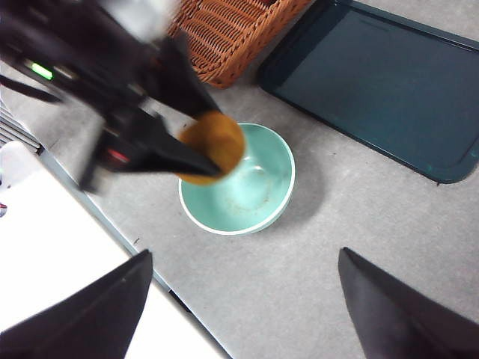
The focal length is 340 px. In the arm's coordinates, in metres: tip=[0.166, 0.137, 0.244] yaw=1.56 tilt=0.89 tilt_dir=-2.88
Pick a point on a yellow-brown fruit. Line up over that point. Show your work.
Yellow-brown fruit: at (215, 142)
Where the gripper would land: (319, 316)
Gap right in the image ~ -0.051 m
Gap up in the image ~ 0.109 m
Image right, in the arm's axes = (cos(yaw), sin(yaw)) = (cos(1.56), sin(1.56)) = (0.011, 1.000)
Image up, in the arm's axes = (-sin(yaw), cos(yaw)) = (-1.000, 0.011)
Move = gap right * image right + gap up * image up = -0.051 * (0.011, 1.000) + 0.109 * (-1.000, 0.011) = (-0.110, -0.050) m
Goal = tip + move = (0.166, 0.137) + (-0.110, -0.050) = (0.056, 0.087) m
Distance to move = sqrt((-0.110)**2 + (-0.050)**2) = 0.121 m
Lined up to begin with (within 0.02 m)? 0.121 >= 0.02, so no
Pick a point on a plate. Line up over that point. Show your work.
Plate: at (374, 82)
Where the gripper would land: (319, 316)
Gap right in the image ~ 0.084 m
Gap up in the image ~ 0.245 m
Image right, in the arm's axes = (cos(yaw), sin(yaw)) = (cos(1.56), sin(1.56)) = (0.011, 1.000)
Image up, in the arm's axes = (-sin(yaw), cos(yaw)) = (-1.000, 0.011)
Move = gap right * image right + gap up * image up = 0.084 * (0.011, 1.000) + 0.245 * (-1.000, 0.011) = (-0.244, 0.087) m
Goal = tip + move = (0.166, 0.137) + (-0.244, 0.087) = (-0.078, 0.224) m
Distance to move = sqrt((-0.244)**2 + 0.087**2) = 0.259 m
Lined up to begin with (within 0.02 m)? 0.259 >= 0.02, so no
